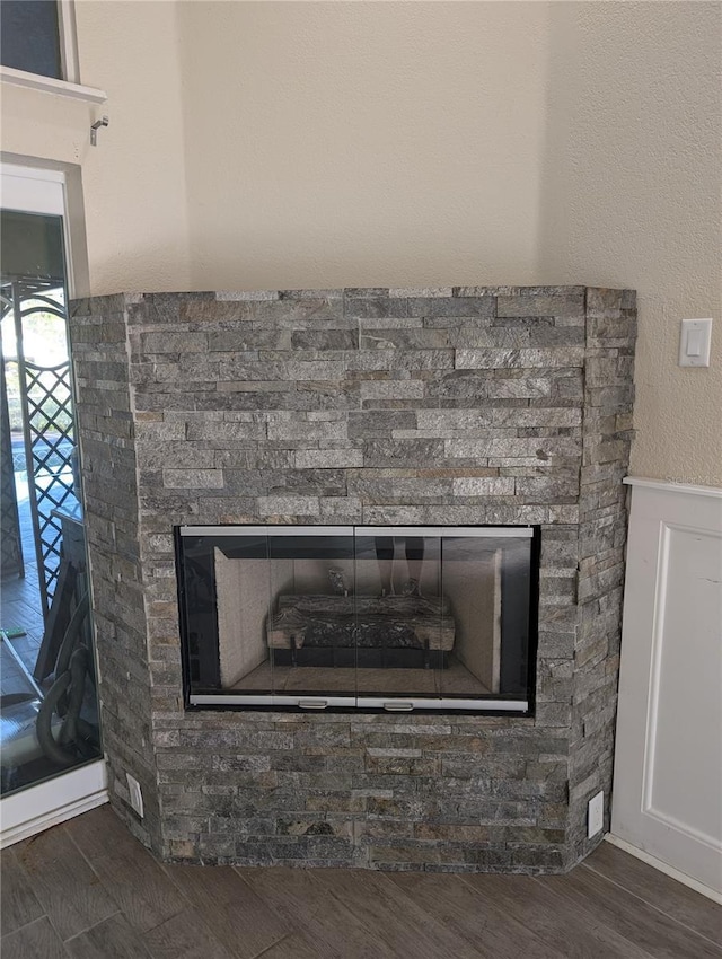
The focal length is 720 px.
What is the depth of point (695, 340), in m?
1.79
